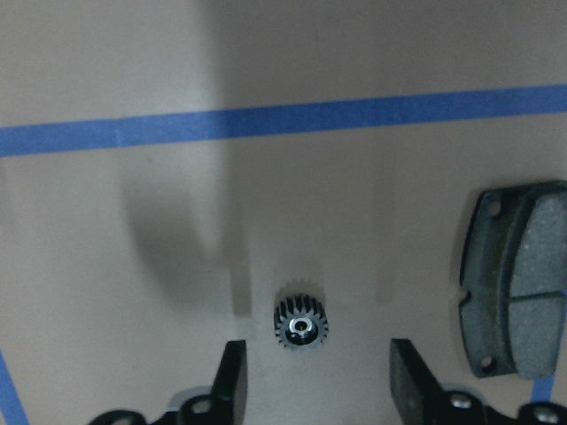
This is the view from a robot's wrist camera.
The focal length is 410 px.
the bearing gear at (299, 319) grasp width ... 2.1 centimetres
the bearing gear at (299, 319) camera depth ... 16.3 centimetres
